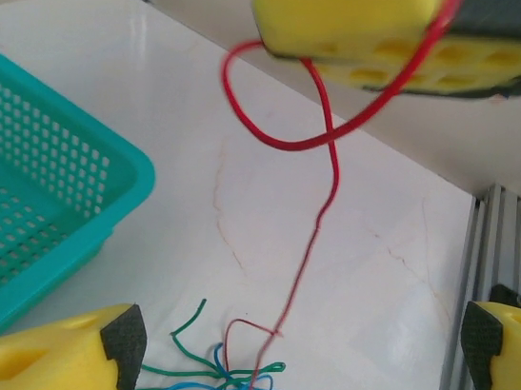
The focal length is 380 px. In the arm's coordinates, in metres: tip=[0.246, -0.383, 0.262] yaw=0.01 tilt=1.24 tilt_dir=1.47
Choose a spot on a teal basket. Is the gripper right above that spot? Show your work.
Teal basket: at (67, 178)
Going straight down, the gripper lands: below the picture
Gap right in the picture ~ -0.149 m
Gap up in the picture ~ 0.186 m
Picture right, in the arm's axes = (cos(yaw), sin(yaw)) = (cos(0.01), sin(0.01)) = (1.000, 0.010)
Picture up, in the arm's axes = (-sin(yaw), cos(yaw)) = (-0.010, 1.000)
Move = gap right * picture right + gap up * picture up = -0.149 * (1.000, 0.010) + 0.186 * (-0.010, 1.000) = (-0.151, 0.185) m
New position = tip + move = (0.246, -0.383) + (-0.151, 0.185) = (0.095, -0.198) m
Distance to move = sqrt((-0.151)**2 + 0.185**2) = 0.239 m
Lined up (within 0.02 m)? 0.239 >= 0.02, so no
